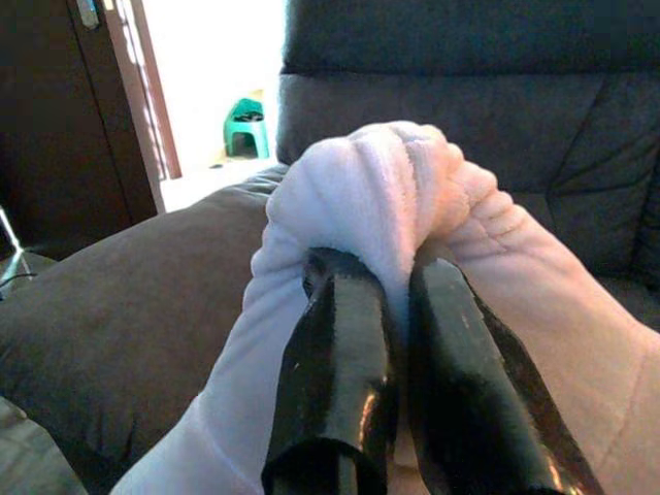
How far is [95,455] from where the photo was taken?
38.2 centimetres

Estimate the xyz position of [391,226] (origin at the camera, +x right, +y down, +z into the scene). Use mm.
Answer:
(12, -3, 79)

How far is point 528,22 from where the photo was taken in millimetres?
618

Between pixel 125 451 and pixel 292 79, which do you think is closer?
pixel 125 451

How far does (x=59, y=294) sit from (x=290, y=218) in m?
0.425

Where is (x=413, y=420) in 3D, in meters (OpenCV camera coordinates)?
(0.014, 0.031, 0.072)

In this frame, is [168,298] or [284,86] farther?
[284,86]

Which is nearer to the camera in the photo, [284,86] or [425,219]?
[425,219]

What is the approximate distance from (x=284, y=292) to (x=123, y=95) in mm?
1184

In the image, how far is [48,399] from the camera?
37.5 centimetres

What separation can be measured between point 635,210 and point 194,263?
634mm

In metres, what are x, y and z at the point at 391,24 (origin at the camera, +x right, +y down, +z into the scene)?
(0.104, -0.365, 0.693)

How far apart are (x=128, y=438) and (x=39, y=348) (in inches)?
4.75

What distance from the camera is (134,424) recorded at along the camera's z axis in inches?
14.65

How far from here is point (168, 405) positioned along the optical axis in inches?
15.29

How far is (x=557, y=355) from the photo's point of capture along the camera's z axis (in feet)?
0.339

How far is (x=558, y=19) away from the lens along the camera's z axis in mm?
604

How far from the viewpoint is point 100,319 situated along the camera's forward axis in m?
0.409

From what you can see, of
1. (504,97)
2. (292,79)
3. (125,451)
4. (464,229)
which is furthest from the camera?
(292,79)

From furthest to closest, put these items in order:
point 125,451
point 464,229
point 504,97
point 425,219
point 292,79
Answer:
point 292,79
point 504,97
point 125,451
point 464,229
point 425,219

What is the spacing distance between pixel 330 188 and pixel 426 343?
0.039m

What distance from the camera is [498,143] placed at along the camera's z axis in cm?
65.4

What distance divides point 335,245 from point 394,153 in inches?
0.92
